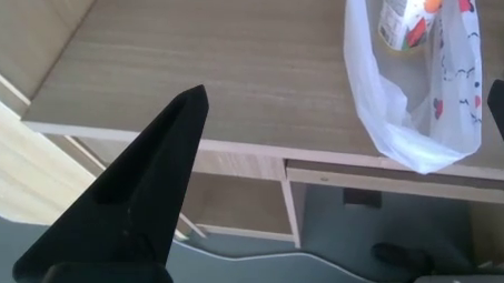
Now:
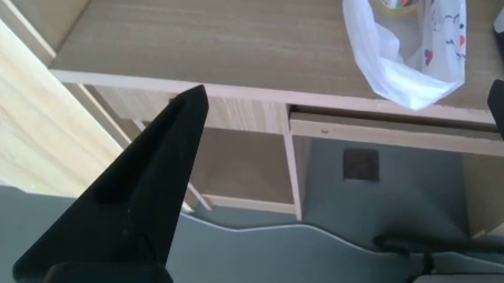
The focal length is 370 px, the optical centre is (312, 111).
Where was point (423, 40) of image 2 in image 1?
[431, 87]
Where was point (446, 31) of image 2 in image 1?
[459, 88]
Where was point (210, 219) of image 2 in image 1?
[205, 247]
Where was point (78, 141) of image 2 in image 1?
[62, 180]
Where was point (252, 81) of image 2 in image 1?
[244, 136]
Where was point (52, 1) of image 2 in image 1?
[26, 46]
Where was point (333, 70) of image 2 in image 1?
[333, 122]
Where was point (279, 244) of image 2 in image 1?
[277, 275]
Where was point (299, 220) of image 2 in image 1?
[298, 248]
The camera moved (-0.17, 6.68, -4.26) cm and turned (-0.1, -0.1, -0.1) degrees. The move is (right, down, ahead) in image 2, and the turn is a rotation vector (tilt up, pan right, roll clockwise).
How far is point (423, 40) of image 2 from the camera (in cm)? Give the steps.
In image 1: (431, 87)
Lens distortion: small
With the camera's turn undone = (431, 87) rotated by (0.1, 0.1, 0.1) degrees = (432, 87)
Parallax in y = 87 − 40 = 47 px
Pixels from centre = 87 − 111 = -24 px
Depth = (focal length × move down − pixels from centre × move ahead) ÷ parallax = (370 × 6.68 − (-24) × (-4.26)) ÷ 47 = (2471.6 − 102.24) ÷ 47 = 2369.36 ÷ 47 = 50.4 cm
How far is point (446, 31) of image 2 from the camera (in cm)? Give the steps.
In image 1: (459, 88)
Lens distortion: small
With the camera's turn undone = (459, 88) rotated by (0.1, 0.1, 0.1) degrees = (460, 88)
Parallax in y = 88 − 31 = 57 px
Pixels from centre = 88 − 111 = -23 px
Depth = (focal length × move down − pixels from centre × move ahead) ÷ parallax = (370 × 6.68 − (-23) × (-4.26)) ÷ 57 = (2471.6 − 97.98) ÷ 57 = 2373.62 ÷ 57 = 41.6 cm
